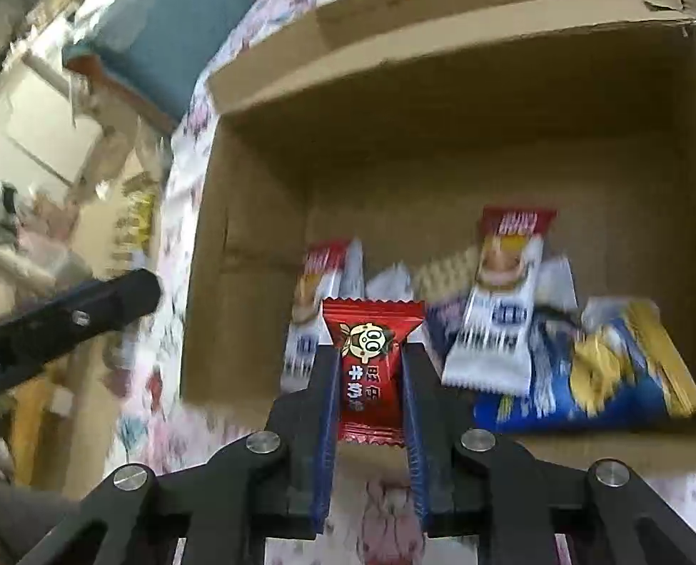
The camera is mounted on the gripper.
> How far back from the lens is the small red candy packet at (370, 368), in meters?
0.116
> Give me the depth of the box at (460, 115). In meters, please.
0.232
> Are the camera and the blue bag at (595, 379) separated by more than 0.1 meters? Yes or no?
yes
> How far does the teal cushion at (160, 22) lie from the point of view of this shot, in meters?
0.517
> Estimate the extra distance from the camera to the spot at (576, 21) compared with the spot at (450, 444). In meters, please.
0.071
